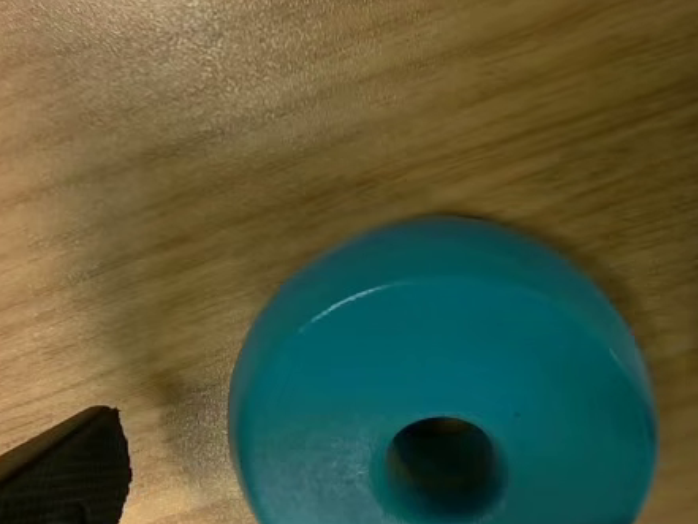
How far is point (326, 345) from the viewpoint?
0.261ft

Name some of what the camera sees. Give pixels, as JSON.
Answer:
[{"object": "light blue ring", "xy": [439, 489]}]

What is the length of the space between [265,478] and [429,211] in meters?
0.044

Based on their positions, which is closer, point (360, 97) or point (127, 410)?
point (360, 97)

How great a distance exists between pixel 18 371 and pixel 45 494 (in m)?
0.042

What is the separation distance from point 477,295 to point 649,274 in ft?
0.113

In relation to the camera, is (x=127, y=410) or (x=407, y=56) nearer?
(x=407, y=56)

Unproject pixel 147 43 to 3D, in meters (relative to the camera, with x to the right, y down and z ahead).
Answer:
(-0.027, -0.030, 0.086)

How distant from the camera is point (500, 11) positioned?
8.0 cm

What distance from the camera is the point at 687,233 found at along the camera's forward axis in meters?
0.088

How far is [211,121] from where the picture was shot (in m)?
0.089

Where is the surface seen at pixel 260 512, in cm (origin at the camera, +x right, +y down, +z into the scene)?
(-1.2, 3.5, 9.0)

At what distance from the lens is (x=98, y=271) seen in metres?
0.100

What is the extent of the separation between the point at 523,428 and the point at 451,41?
0.053m

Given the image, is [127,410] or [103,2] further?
[127,410]

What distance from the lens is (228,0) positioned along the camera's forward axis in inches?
3.27

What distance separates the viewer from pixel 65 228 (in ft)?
0.321

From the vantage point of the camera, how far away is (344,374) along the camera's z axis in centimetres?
8.1
